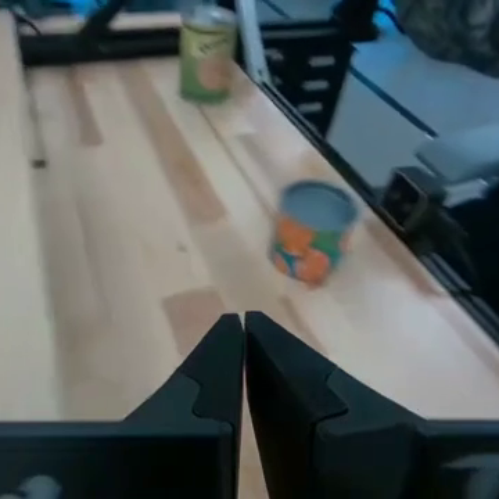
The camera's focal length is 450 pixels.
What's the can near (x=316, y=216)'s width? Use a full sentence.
Side to side, the width of the can near (x=316, y=216) is about 6.0 centimetres.

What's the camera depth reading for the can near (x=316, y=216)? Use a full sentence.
The z-distance from the camera to the can near (x=316, y=216) is 34.5 centimetres.

